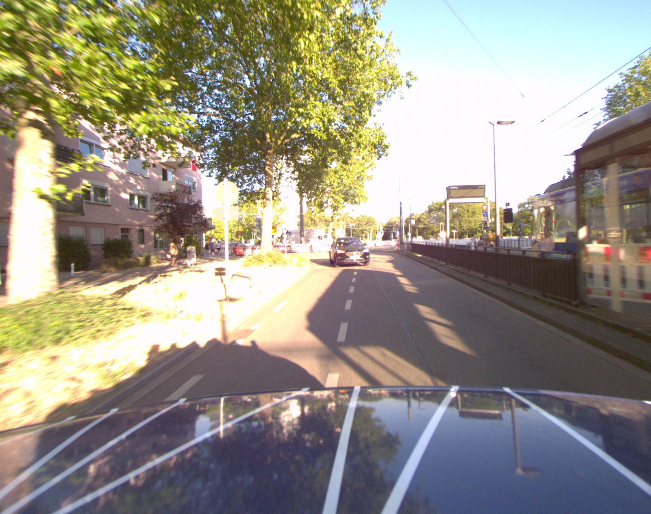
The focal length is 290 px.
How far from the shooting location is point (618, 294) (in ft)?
11.9

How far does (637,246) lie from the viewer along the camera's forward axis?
18.8 feet

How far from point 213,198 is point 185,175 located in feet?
89.4

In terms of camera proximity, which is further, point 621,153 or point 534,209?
point 534,209

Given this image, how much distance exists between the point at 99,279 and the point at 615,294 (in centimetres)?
1808

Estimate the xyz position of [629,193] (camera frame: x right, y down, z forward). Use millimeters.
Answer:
(7005, -1434, 5819)

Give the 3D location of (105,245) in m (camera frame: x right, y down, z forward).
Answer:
(-14.02, -0.81, 20.63)

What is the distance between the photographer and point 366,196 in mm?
34473

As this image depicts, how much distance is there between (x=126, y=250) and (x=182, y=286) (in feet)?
41.3

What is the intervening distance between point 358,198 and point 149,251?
2057 cm

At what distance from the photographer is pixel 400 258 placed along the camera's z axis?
19.5 metres

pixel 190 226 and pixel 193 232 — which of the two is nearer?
pixel 190 226

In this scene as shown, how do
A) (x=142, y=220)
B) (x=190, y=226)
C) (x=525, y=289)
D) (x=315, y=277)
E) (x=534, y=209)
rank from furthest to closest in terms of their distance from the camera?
(x=190, y=226) → (x=142, y=220) → (x=315, y=277) → (x=534, y=209) → (x=525, y=289)

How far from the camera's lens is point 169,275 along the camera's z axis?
14.9 m

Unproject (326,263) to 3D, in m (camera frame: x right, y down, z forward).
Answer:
(0.21, 0.41, 19.29)

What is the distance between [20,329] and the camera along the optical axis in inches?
165

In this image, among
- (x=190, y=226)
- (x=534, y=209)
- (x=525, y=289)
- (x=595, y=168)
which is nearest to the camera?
(x=595, y=168)

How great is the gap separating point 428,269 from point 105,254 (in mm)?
20416

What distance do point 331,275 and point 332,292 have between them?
3.98m

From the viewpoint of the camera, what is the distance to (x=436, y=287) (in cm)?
866

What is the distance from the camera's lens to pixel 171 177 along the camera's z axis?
29138 millimetres

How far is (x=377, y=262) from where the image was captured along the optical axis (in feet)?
60.0
